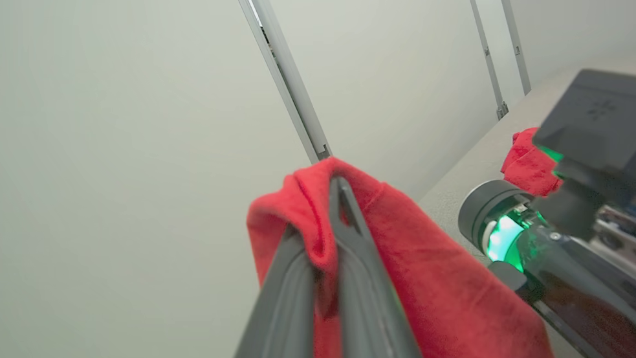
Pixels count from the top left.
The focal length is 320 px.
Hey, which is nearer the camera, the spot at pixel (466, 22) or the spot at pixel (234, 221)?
The spot at pixel (234, 221)
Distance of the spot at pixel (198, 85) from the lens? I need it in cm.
64.8 cm
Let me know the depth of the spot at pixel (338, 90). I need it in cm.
86.7 cm
